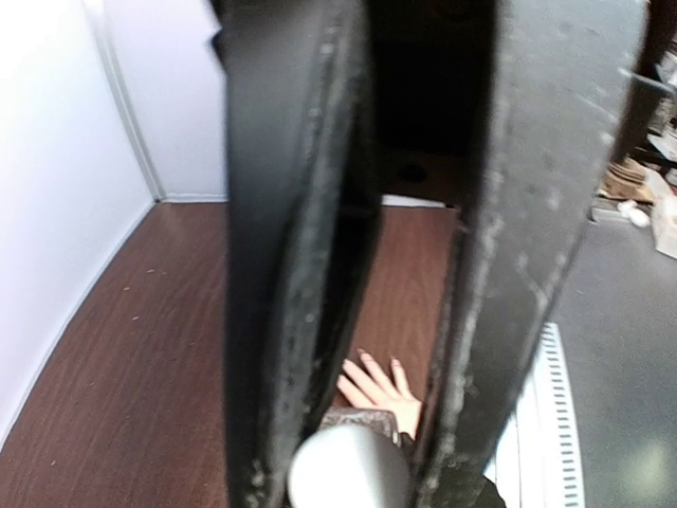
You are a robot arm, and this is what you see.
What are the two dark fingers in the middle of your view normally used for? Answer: They are used for gripping and holding objects.
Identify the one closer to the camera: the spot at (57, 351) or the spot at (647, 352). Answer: The spot at (647, 352)
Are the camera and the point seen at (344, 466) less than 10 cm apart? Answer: Yes
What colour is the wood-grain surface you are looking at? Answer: It is a dark reddish brown.
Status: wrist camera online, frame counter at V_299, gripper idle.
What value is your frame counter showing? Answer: The frame counter is at V_299.
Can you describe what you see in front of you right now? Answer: Two dark, scuffed gripper fingers fill the middle of my view, with a rounded white object near their lower ends. Beyond them is a brown wood-grain surface with a person's hand resting on it and pale panels to the left. On the right there is a grey surface with some clutter at the far edge.
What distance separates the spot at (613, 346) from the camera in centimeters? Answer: Approximately 42.2 cm
